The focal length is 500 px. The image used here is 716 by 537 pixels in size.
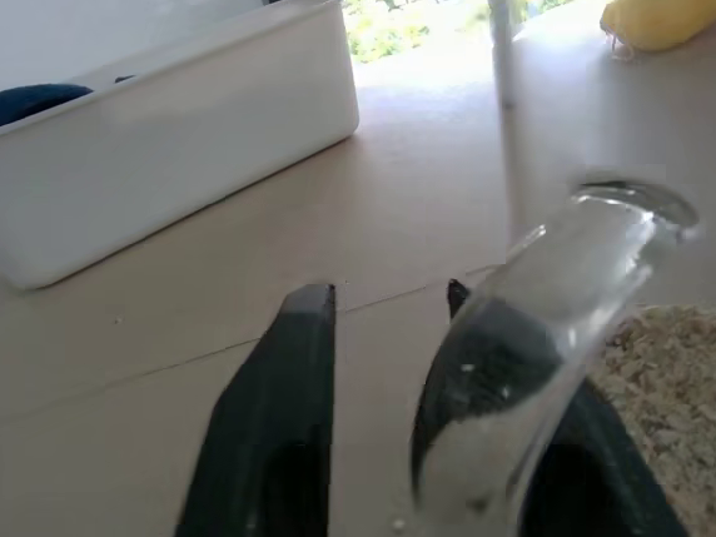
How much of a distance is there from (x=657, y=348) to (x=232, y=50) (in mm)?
230

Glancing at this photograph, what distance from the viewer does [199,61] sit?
24.6 cm

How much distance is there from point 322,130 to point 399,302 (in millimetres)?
170

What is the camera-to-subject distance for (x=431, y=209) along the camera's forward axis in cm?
22.9

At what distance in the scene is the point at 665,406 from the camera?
0.126m

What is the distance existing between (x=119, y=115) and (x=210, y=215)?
70 mm

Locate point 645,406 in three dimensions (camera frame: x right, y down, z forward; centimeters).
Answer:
(7.3, 3.5, 12.8)

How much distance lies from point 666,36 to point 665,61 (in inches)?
0.59

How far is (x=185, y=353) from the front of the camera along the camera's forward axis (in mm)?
178

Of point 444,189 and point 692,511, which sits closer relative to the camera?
point 692,511

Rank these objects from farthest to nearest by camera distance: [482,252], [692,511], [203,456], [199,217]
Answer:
[199,217], [482,252], [692,511], [203,456]

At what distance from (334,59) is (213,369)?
0.672 ft

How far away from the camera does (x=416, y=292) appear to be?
175 millimetres

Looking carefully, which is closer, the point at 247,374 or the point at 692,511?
the point at 247,374

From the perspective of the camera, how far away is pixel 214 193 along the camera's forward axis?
11.05 inches

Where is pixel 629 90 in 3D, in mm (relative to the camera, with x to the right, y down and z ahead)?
(169, -111, 311)

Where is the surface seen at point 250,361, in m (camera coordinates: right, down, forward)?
(-0.015, 0.013, 0.072)

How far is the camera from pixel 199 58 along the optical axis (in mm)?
245

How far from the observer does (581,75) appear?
34.7 cm

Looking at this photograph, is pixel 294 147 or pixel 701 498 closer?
pixel 701 498

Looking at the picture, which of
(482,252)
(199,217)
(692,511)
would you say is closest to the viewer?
(692,511)

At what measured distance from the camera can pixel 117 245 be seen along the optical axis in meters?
0.261

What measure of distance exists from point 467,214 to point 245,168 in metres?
0.134
